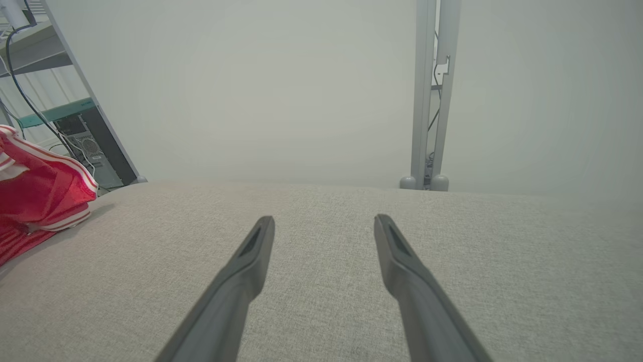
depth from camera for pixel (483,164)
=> 22.2 inches.
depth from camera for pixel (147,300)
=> 9.2 inches.
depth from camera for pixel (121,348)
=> 7.7 inches.
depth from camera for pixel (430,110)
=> 21.4 inches.
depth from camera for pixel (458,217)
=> 11.0 inches.
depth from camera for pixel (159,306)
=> 8.9 inches.
